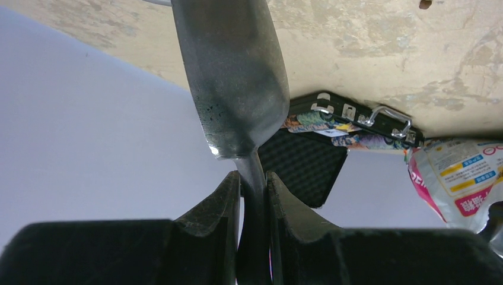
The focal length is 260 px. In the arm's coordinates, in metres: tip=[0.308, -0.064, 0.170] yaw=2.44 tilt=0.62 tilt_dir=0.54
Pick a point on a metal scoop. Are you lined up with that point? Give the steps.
Metal scoop: pixel (228, 38)
Going straight down, the gripper lands: above the picture
Gap right in the picture: about -0.021 m
Gap up in the picture: about 0.065 m, ignoring height (the point only appears below the landing spot because of the viewpoint)
Picture right, in the arm's axes = (cos(yaw), sin(yaw)) = (cos(2.44), sin(2.44)) = (-0.764, 0.645)
Picture up, in the arm's axes = (-sin(yaw), cos(yaw)) = (-0.645, -0.764)
Move = gap right * picture right + gap up * picture up = -0.021 * (-0.764, 0.645) + 0.065 * (-0.645, -0.764) = (-0.026, -0.063) m
Goal = tip + move = (0.308, -0.064) + (-0.026, -0.063) = (0.282, -0.127) m
Length of the move = sqrt((-0.026)^2 + (-0.063)^2) = 0.068 m
Lined up (within 0.02 m)? 0.068 >= 0.02, so no
